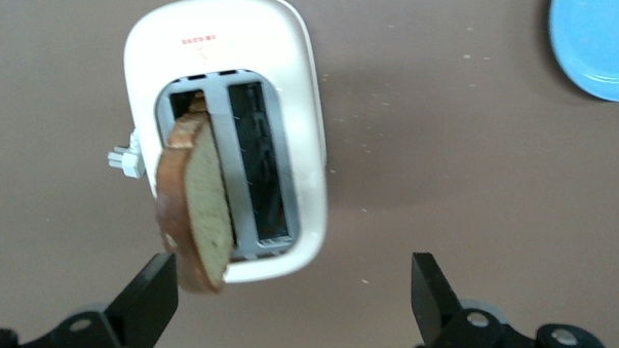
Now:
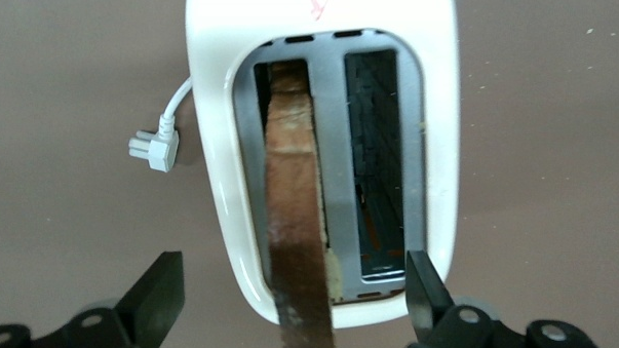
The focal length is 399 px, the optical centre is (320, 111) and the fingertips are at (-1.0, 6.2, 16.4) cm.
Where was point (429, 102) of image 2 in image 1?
[286, 115]
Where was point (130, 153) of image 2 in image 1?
[109, 164]
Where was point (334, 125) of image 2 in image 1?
[225, 133]
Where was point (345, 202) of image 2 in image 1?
[239, 187]
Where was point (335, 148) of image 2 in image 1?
[228, 148]
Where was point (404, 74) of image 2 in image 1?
[268, 97]
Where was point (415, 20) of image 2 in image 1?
[268, 62]
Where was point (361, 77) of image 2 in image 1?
[244, 101]
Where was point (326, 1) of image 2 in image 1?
[208, 53]
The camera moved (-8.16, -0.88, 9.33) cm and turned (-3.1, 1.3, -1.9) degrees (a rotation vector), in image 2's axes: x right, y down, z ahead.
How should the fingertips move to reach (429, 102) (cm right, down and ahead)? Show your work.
In image 1: (286, 115)
Lens distortion: small
Corrected for the turn = (286, 115) rotated by (3.1, -1.3, 1.9) degrees = (277, 92)
Parallax in x = 277 - 429 = -152 px
Pixels from centre = 277 - 320 = -43 px
Depth = (focal length × move right - pixels from centre × move ahead) / parallax = (399 × (-8.16) - (-43) × 9.33) / (-152) = (-3255.84 - (-401.19)) / (-152) = -2854.65 / (-152) = 18.8 cm
Right of the camera = (x - centre x) × depth / focal length = (429 - 320) × 18.8 / 399 = 5.1 cm
Down from the camera = (y - centre y) × depth / focal length = (102 - 111) × 18.8 / 399 = -0.4 cm
From the fingertips = (right, down, depth) - fingertips = (5.1, -0.4, 18.8) - (-1.0, 6.2, 16.4) = (6.1, -6.6, 2.4) cm
If I closed now, would that point be between the fingertips? no
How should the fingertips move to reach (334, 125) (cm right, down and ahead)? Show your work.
In image 1: (225, 133)
Lens distortion: small
Corrected for the turn = (225, 133) rotated by (3.1, -1.3, 1.9) degrees = (215, 108)
Parallax in x = 215 - 334 = -119 px
Pixels from centre = 215 - 320 = -105 px
Depth = (focal length × move right - pixels from centre × move ahead) / parallax = (399 × (-8.16) - (-105) × 9.33) / (-119) = (-3255.84 - (-979.65)) / (-119) = -2276.19 / (-119) = 19.1 cm
Right of the camera = (x - centre x) × depth / focal length = (334 - 320) × 19.1 / 399 = 0.7 cm
Down from the camera = (y - centre y) × depth / focal length = (125 - 111) × 19.1 / 399 = 0.7 cm
From the fingertips = (right, down, depth) - fingertips = (0.7, 0.7, 19.1) - (-1.0, 6.2, 16.4) = (1.7, -5.5, 2.7) cm
If I closed now, would that point be between the fingertips? no
